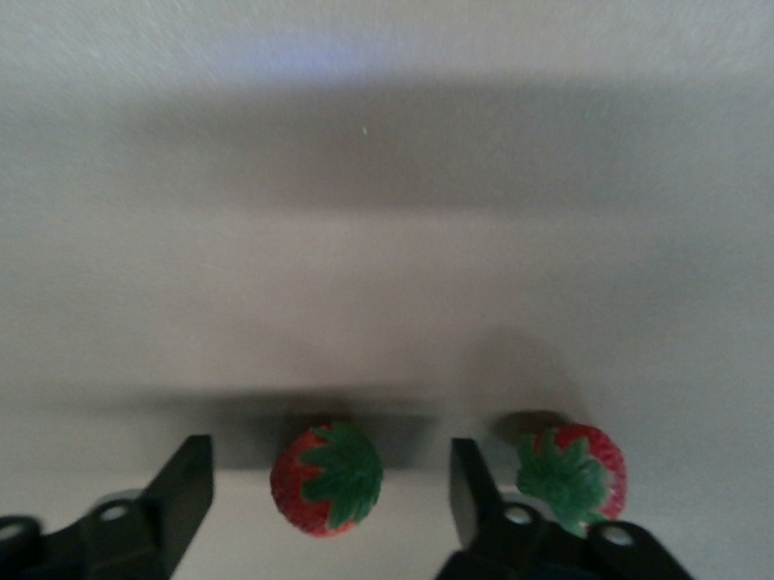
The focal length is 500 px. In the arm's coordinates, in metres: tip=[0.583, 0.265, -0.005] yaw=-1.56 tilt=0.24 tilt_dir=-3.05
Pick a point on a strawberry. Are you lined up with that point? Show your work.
Strawberry: at (327, 477)
Where the gripper would land: (335, 455)
Offset right in the image ≈ -0.002 m
Offset up in the image ≈ 0.011 m, after correcting for the viewing angle (in raw pixels, the point is below the landing spot)
Image right, in the arm's axes = (cos(yaw), sin(yaw)) = (cos(-1.56), sin(-1.56)) = (0.011, -1.000)
Image up, in the arm's axes = (-sin(yaw), cos(yaw)) = (1.000, 0.011)
Move = offset right · image right + offset up · image up = -0.002 · (0.011, -1.000) + 0.011 · (1.000, 0.011) = (0.011, 0.002) m
New position = tip + move = (0.583, 0.265) + (0.011, 0.002) = (0.594, 0.267) m
Distance to move = √(0.011² + 0.002²) = 0.011 m
Lined up (within 0.02 m)? 0.011 < 0.02, so yes
